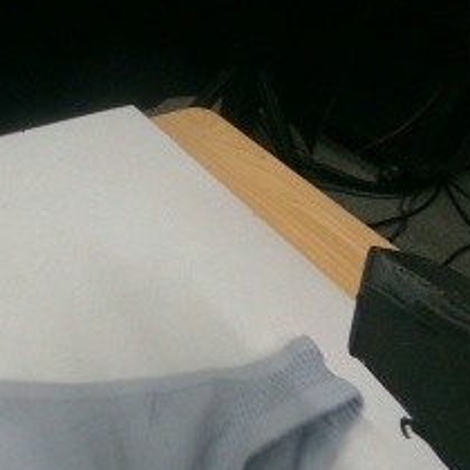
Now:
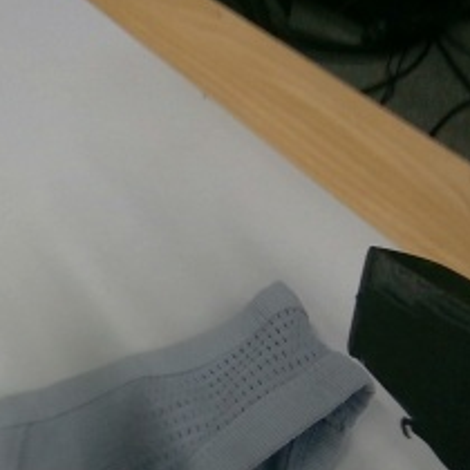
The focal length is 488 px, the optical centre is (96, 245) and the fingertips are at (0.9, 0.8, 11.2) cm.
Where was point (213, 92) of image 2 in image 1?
[258, 213]
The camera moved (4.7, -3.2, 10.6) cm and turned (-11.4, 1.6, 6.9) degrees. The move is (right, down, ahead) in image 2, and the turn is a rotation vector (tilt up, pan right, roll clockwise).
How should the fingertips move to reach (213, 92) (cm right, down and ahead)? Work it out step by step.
In image 1: (258, 213)
Lens distortion: small
Corrected for the turn = (258, 213) rotated by (11.4, -1.6, -6.9) degrees = (238, 94)
Disparity in x = 238 - 213 = 25 px
Pixels from centre = 238 - 96 = 142 px
Depth = (focal length × move right - pixels from centre × move ahead) / disparity = (488 × 4.7 - 142 × 10.6) / 25 = (2293.6 - 1505.2) / 25 = 788.4 / 25 = 31.5 cm
Right of the camera = (x - centre x) × depth / focal length = (213 - 96) × 31.5 / 488 = 7.6 cm
Down from the camera = (y - centre y) × depth / focal length = (92 - 245) × 31.5 / 488 = -9.9 cm
Offset = (right, down, depth) - fingertips = (7.6, -9.9, 31.5) - (0.9, 0.8, 11.2) = (6.7, -10.7, 20.3) cm
Would the fingertips close on that exact spot? no
